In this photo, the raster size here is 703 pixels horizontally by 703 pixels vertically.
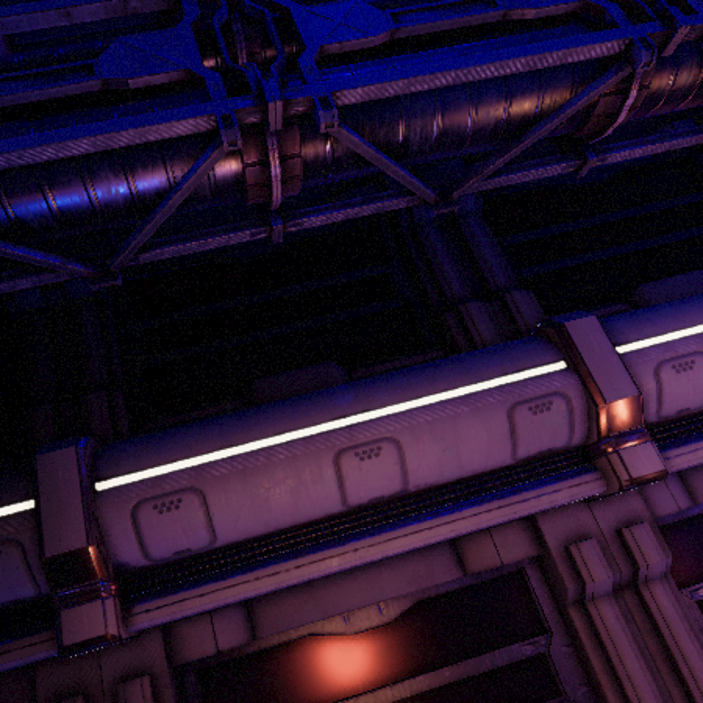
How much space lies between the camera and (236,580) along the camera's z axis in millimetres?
4124

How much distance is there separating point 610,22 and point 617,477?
356cm

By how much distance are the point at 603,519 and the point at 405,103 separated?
4.40m

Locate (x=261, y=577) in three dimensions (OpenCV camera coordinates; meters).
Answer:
(-0.80, 1.99, 4.16)

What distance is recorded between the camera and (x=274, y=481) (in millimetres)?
4264

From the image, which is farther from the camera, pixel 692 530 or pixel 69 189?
pixel 692 530

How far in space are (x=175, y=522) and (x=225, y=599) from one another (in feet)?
2.62

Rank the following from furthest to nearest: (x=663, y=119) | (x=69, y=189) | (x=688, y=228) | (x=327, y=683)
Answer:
(x=663, y=119) → (x=688, y=228) → (x=327, y=683) → (x=69, y=189)

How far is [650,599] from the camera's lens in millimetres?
5049

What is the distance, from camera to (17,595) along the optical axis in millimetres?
3772

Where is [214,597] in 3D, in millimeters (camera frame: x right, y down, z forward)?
(-1187, 2137, 4040)

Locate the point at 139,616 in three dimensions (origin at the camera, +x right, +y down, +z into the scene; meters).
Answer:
(-1.80, 2.26, 3.89)

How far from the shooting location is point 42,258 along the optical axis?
3.00 m

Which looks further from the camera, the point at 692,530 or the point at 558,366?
the point at 692,530

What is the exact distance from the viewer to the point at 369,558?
4.40 metres

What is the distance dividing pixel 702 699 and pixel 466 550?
2335mm

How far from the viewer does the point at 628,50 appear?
11.1ft

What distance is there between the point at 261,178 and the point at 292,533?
10.0ft

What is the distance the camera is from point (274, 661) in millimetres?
4680

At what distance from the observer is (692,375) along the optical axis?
17.4ft

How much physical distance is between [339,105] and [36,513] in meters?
3.83

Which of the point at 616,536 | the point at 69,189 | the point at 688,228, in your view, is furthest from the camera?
the point at 688,228

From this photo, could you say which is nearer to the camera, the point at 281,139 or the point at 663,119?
the point at 281,139
